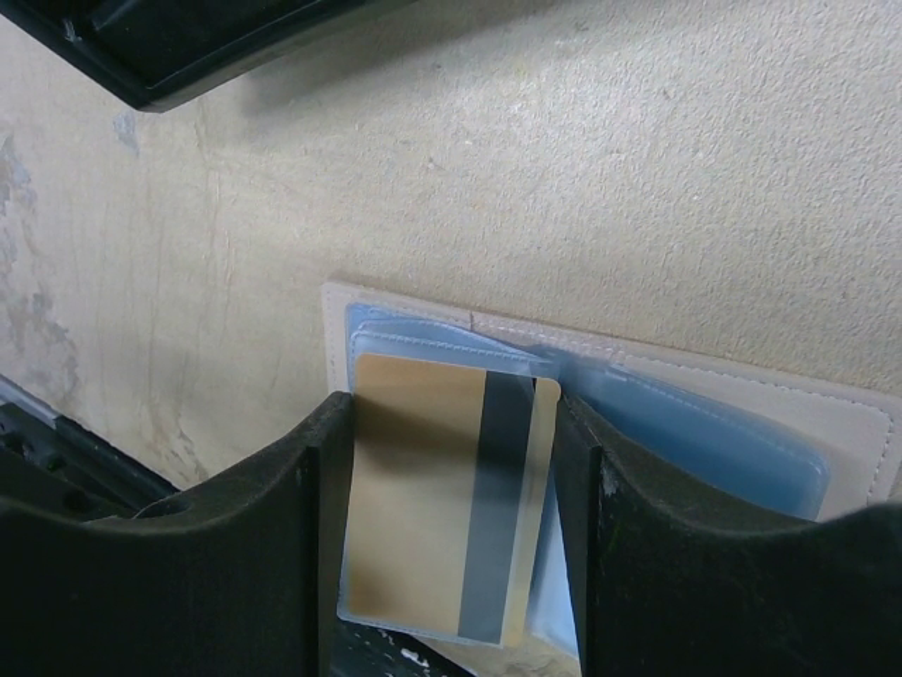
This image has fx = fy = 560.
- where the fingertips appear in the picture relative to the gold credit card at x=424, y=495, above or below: above
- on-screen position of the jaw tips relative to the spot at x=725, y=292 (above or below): below
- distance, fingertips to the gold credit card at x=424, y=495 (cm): 2.7
